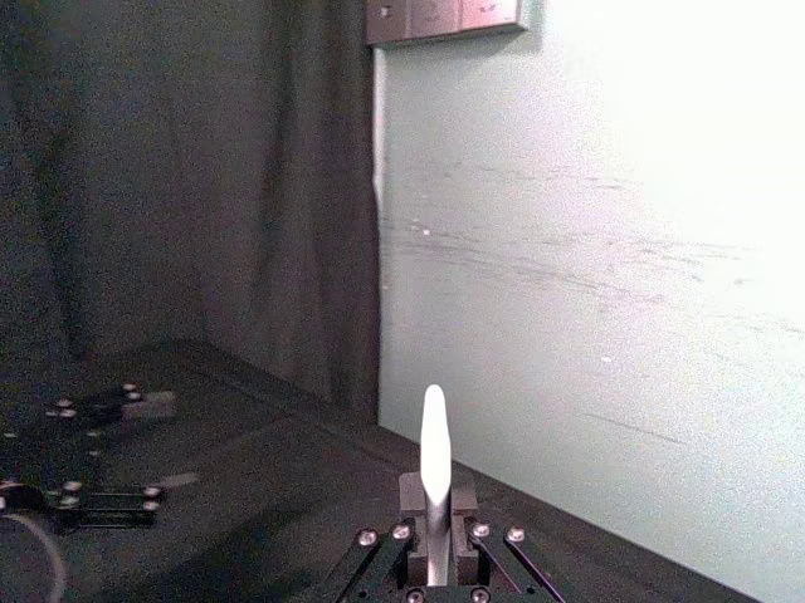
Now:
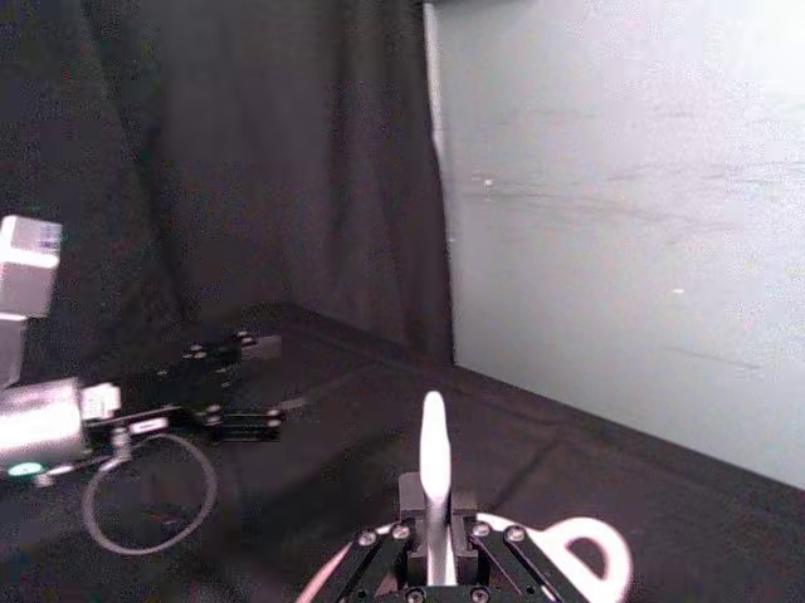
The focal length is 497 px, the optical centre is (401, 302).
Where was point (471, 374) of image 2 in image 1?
[393, 437]
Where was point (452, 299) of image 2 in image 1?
[379, 348]
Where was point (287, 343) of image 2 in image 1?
[188, 393]
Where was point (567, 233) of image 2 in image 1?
[502, 291]
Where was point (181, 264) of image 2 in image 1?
[77, 288]
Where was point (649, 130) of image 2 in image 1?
[587, 198]
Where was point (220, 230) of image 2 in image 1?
[129, 254]
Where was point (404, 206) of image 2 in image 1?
[337, 248]
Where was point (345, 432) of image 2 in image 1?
[245, 504]
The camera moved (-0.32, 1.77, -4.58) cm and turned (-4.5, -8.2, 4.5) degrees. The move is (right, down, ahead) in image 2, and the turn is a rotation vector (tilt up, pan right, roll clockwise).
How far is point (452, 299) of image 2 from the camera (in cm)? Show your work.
Match in image 1: (379, 348)
Lens distortion: small
With the camera's turn undone = (379, 348) rotated by (4.5, 8.2, -4.5) degrees = (452, 308)
Shift in y = 308 - 299 = 9 px, too small to triangulate
Estimated depth ≈ 99.5 cm
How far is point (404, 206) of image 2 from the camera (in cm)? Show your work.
Match in image 1: (337, 248)
Lens distortion: small
With the camera's turn undone = (337, 248) rotated by (4.5, 8.2, -4.5) degrees = (403, 211)
Shift in y = 211 - 206 = 5 px, too small to triangulate
Estimated depth ≈ 92.0 cm
